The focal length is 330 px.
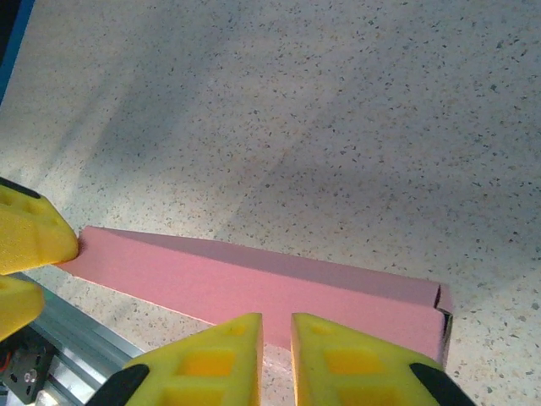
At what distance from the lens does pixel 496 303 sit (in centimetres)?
20.4

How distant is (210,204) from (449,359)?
22.7 cm

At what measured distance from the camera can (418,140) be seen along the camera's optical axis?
242 mm

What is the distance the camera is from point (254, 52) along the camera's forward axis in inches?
12.87

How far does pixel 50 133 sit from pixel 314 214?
0.428 meters

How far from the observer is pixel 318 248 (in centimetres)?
26.3

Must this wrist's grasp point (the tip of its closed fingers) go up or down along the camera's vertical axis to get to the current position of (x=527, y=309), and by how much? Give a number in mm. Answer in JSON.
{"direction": "down", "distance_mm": 27}

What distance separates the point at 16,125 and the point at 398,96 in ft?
1.905

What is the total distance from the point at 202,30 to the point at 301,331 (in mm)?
377

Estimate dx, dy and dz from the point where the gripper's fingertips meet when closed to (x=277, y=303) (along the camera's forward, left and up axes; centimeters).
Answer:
(3.4, -0.1, -0.2)

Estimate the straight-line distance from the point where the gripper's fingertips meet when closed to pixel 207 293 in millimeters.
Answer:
59

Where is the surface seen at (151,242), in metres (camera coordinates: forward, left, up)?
(0.172, 0.063, -0.019)

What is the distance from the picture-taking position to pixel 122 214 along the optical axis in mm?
375

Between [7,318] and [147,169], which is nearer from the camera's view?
[7,318]

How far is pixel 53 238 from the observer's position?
6.88 inches

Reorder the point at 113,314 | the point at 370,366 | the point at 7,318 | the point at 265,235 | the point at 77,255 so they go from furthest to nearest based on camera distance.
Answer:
the point at 113,314, the point at 265,235, the point at 77,255, the point at 7,318, the point at 370,366

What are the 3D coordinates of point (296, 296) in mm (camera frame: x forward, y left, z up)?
(124, -9, -34)

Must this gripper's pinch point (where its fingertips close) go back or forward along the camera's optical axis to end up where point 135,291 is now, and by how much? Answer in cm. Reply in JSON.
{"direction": "forward", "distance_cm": 7.1}

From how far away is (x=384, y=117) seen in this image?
0.256m

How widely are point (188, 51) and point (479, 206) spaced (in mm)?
329

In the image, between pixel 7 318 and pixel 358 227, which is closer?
pixel 7 318

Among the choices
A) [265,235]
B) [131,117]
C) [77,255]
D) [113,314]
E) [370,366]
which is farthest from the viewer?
[131,117]

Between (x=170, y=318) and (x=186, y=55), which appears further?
(x=186, y=55)

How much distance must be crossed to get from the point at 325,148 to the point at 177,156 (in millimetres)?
162

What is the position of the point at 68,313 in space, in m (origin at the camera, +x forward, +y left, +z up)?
(0.393, 0.243, -0.128)

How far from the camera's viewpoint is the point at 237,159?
1.029ft

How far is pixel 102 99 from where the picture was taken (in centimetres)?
43.1
